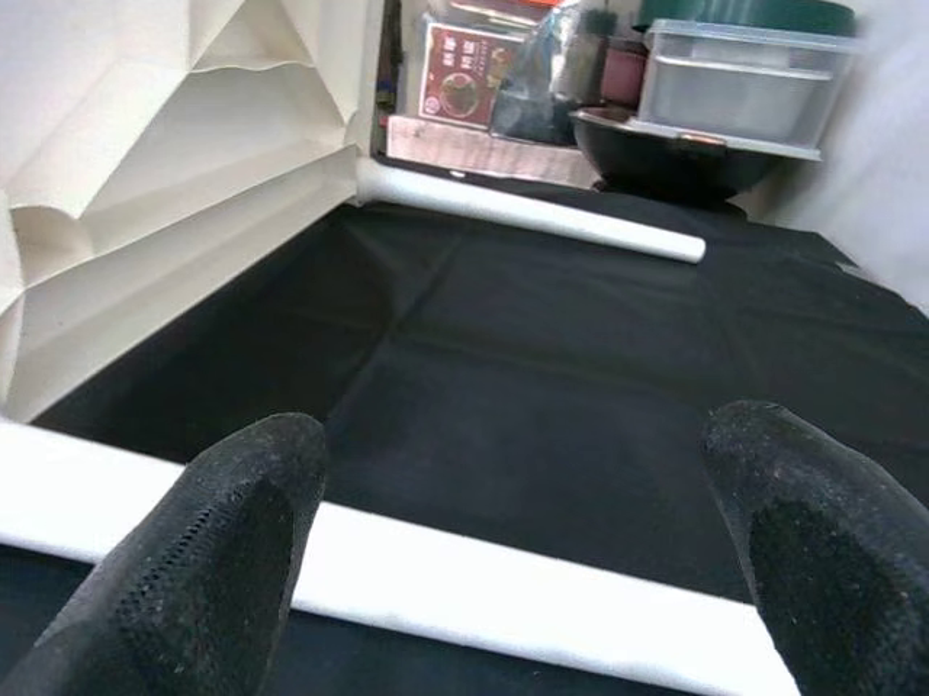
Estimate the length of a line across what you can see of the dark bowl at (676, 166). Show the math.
True size ≈ 27.6 cm
Endpoints: (576, 136), (748, 188)
Apparent size = √((748 - 576)² + (188 - 136)²) = 180 px
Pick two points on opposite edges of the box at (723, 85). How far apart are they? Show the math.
True size ≈ 24.6 cm
Endpoints: (646, 76), (834, 99)
Apparent size = √((834 - 646)² + (99 - 76)²) = 189 px
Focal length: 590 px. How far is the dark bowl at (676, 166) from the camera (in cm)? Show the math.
Depth = focal length × true size / apparent size = 590 × 27.6 / 180 = 90.5 cm
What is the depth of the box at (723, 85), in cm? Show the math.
Depth = focal length × true size / apparent size = 590 × 24.6 / 189 = 76.8 cm
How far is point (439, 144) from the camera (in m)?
1.226
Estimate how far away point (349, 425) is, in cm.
29.1
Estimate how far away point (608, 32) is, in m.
1.108
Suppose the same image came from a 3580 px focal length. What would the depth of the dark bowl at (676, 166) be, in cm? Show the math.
Depth = focal length × true size / apparent size = 3580 × 27.6 / 180 = 548.9 cm
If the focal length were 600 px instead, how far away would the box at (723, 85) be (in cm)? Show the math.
Depth = focal length × true size / apparent size = 600 × 24.6 / 189 = 78.1 cm
